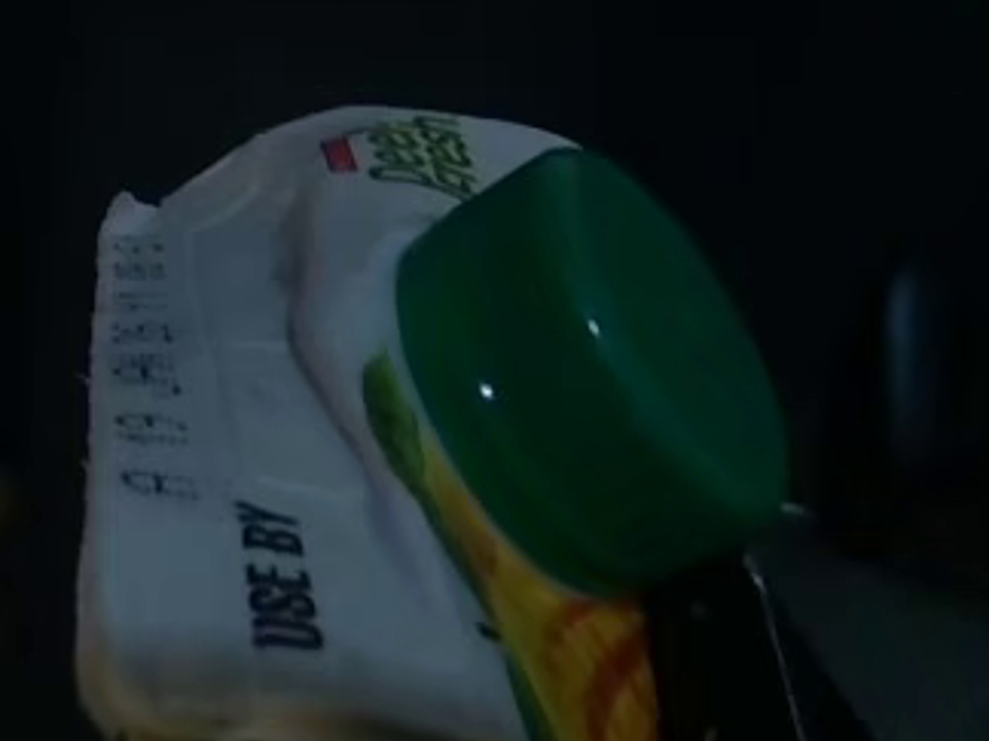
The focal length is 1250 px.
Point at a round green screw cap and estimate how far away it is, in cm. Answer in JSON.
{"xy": [590, 361], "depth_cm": 6.8}
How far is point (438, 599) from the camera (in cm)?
6.7
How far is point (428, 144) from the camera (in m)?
0.11
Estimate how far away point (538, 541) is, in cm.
7.2
